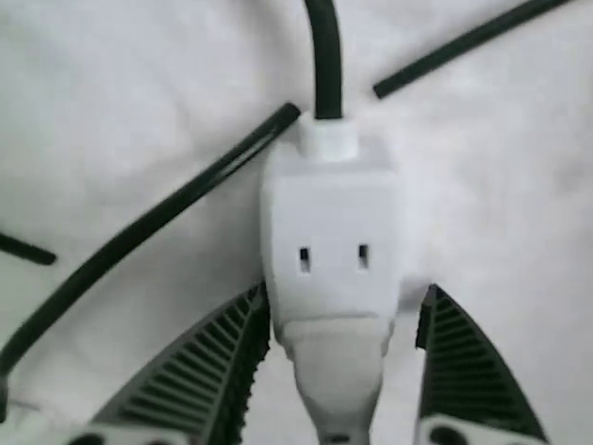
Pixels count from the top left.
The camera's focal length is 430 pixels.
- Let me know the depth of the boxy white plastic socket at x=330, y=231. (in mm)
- About 101 millimetres.
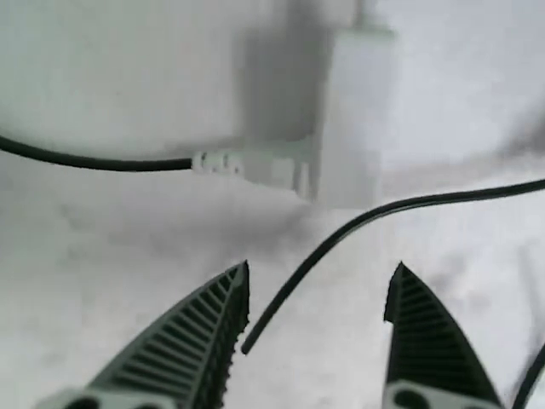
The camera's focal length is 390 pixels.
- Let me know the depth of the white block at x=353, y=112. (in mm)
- About 110 millimetres.
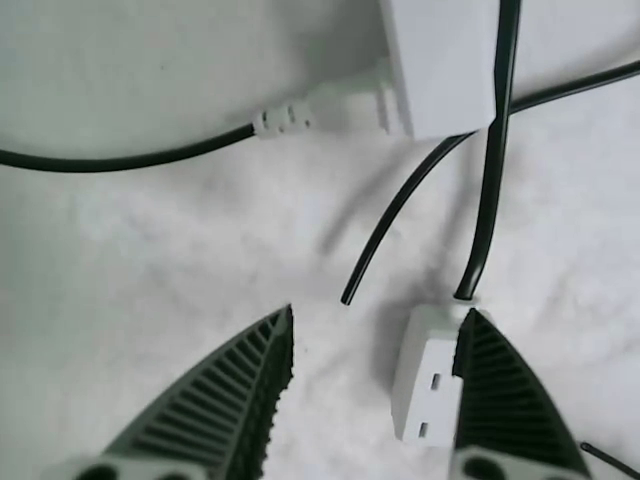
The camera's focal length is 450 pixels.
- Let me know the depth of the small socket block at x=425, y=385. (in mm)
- About 155 millimetres.
